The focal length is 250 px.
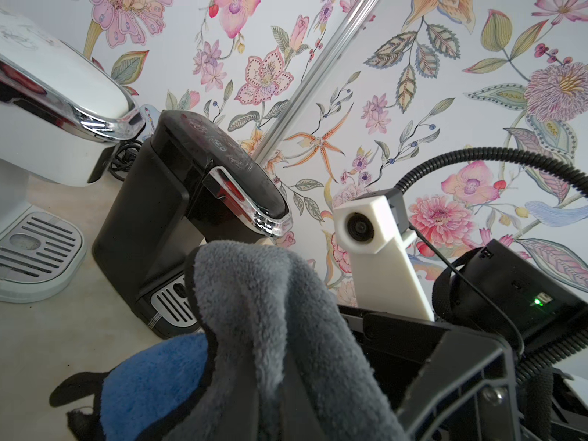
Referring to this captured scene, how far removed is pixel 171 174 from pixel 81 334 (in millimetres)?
205

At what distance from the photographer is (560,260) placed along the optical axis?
503 millimetres

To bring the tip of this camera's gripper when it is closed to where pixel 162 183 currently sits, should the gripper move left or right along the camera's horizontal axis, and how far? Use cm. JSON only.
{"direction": "left", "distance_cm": 14.2}

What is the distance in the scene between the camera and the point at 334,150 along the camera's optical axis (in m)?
0.71

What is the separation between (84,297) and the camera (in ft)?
0.96

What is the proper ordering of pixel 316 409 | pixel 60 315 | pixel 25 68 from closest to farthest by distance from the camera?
1. pixel 316 409
2. pixel 25 68
3. pixel 60 315

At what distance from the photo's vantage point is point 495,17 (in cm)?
54.2

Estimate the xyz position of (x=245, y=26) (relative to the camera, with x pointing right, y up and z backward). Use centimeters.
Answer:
(-10.4, 38.4, -50.4)

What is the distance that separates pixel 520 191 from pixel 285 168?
547 millimetres

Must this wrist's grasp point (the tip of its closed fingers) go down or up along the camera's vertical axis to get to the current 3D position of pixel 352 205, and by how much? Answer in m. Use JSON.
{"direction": "up", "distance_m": 0.057}

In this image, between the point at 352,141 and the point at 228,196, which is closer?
the point at 228,196

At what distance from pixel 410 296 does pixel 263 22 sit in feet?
1.95

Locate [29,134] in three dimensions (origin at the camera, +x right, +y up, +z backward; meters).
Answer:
(-0.211, 0.064, -0.175)

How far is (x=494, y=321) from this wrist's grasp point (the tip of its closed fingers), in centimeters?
16.9

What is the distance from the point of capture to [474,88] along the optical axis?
22.05 inches

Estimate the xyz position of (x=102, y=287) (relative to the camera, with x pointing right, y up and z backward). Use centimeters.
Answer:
(-26.3, -8.6, -31.5)

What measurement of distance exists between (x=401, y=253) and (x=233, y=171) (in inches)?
7.23

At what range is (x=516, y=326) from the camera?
0.18m

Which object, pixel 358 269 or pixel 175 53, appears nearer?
pixel 358 269

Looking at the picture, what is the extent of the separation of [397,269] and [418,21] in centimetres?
69.2

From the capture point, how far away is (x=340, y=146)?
70.3 centimetres

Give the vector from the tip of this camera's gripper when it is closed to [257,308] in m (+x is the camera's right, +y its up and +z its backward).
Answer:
(-0.002, 0.022, 0.017)

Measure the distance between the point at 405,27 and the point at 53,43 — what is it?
27.96 inches

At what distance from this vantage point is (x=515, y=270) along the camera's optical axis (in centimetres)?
18.0

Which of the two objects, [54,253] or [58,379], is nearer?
[58,379]

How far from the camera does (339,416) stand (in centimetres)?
6.7

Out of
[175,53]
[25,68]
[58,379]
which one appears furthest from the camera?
[175,53]
